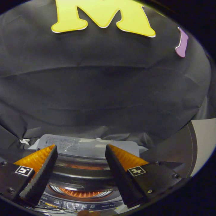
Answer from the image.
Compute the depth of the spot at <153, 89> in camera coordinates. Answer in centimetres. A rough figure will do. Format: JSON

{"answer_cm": 49}

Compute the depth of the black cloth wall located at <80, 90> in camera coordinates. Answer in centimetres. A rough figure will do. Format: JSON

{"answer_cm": 43}

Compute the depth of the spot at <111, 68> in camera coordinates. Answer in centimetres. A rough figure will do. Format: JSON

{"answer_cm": 36}

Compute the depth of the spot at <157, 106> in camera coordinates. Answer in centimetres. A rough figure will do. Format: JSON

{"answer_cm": 61}

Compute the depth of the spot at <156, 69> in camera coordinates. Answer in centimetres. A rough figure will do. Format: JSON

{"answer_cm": 38}

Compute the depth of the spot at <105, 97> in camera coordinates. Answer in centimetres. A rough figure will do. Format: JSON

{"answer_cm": 50}

